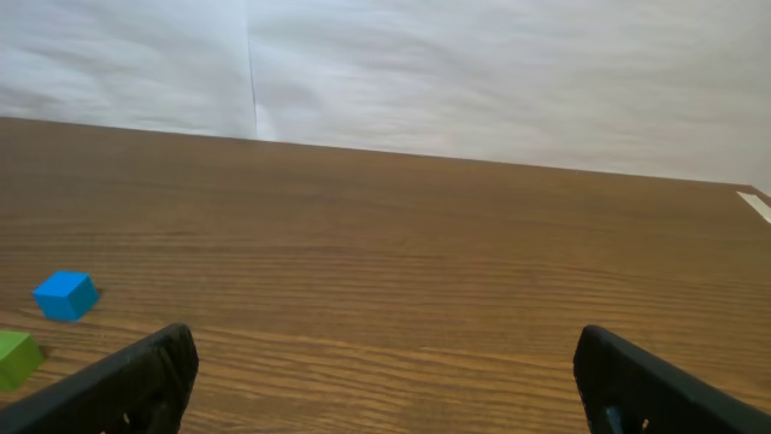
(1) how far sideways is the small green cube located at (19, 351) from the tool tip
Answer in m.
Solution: Something like 0.239 metres left.
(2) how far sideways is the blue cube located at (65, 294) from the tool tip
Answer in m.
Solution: Something like 0.244 metres left.
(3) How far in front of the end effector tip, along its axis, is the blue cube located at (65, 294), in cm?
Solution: About 15.7 centimetres.
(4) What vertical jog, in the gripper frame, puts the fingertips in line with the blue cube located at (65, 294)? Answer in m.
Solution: The gripper should go 0.116 metres down.
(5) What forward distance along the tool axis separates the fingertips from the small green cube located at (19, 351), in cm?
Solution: About 10.7 centimetres along the axis.
